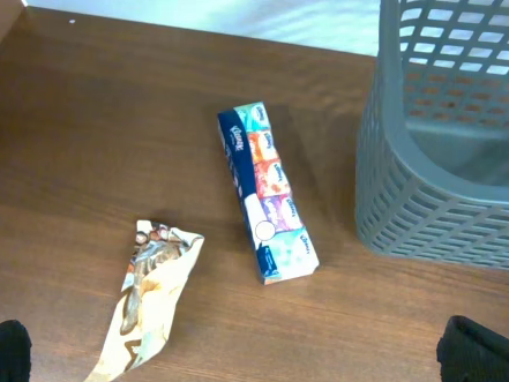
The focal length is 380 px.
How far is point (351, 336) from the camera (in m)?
0.490
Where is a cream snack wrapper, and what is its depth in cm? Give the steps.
Pixel: (167, 247)
Edges: (123, 372), (172, 227)
Size in pixels = sqrt((172 - 123)^2 + (372 - 227)^2) = 153 px
True size ≈ 18.0 cm
Distance = focal length * true size / size in pixels = 380 * 18.0 / 153 = 44.7 cm
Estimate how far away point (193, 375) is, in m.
0.468
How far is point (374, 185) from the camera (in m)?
0.402
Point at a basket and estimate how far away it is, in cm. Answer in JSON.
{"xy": [488, 142], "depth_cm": 58.8}
